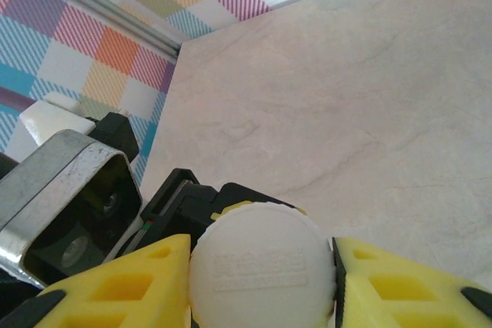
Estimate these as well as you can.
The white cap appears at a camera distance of 8 centimetres.
